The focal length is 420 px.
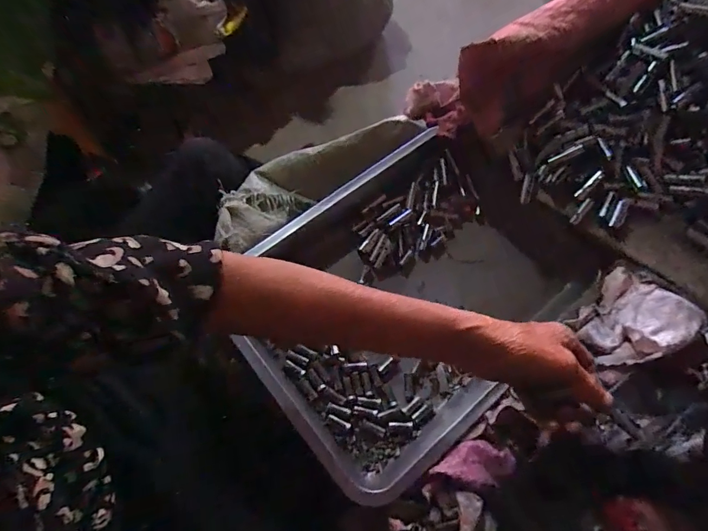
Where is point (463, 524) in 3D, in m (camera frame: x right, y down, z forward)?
(0.092, 0.215, 0.346)

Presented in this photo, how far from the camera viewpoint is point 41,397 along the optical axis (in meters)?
0.386

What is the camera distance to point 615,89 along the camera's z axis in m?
0.478

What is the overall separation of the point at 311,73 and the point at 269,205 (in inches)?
35.27

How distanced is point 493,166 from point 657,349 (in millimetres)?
261

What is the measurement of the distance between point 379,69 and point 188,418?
3.787ft

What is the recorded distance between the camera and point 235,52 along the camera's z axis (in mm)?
1195

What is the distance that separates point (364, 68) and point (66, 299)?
122.1 cm

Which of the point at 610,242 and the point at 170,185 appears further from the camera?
the point at 170,185

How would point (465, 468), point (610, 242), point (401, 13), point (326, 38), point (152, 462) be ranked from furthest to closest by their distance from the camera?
1. point (401, 13)
2. point (326, 38)
3. point (610, 242)
4. point (152, 462)
5. point (465, 468)

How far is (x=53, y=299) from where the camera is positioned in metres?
0.229

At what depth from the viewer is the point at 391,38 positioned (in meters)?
1.205

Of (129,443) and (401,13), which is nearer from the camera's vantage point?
(129,443)

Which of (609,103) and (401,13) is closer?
(609,103)

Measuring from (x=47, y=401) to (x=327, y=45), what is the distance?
1.154m

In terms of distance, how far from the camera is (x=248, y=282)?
29.4 centimetres

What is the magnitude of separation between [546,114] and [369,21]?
86.9cm

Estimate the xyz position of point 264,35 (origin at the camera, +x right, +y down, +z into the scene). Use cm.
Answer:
(-24.8, -63.9, 115.5)

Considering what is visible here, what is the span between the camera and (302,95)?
1.324 m

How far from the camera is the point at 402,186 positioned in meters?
0.523

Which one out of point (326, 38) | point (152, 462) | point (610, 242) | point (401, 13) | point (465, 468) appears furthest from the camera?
point (401, 13)

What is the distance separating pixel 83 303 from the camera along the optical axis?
0.775 ft

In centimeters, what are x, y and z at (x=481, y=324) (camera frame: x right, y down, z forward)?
(9.7, 4.4, 31.4)
